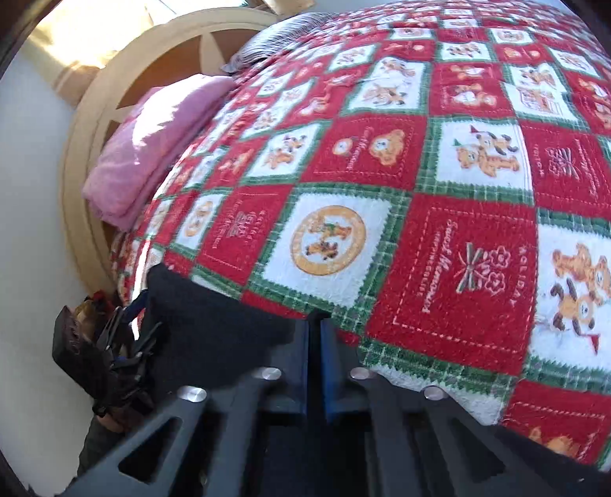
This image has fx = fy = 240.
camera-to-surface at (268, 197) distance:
21.6 centimeters
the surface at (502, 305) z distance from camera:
8.8 centimeters
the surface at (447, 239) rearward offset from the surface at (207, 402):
6.2 centimeters
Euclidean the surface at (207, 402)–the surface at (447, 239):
13.7 centimeters
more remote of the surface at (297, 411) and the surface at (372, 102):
the surface at (372, 102)
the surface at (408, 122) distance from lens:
17.9 centimeters
